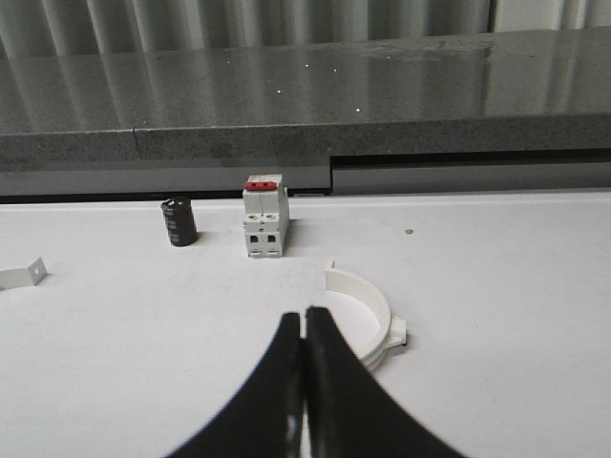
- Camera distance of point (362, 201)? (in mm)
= 564
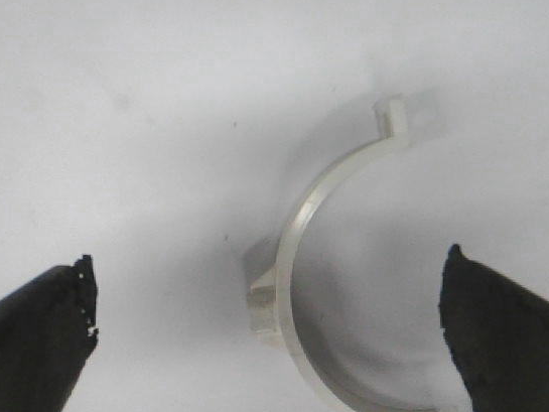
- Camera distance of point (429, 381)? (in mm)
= 216
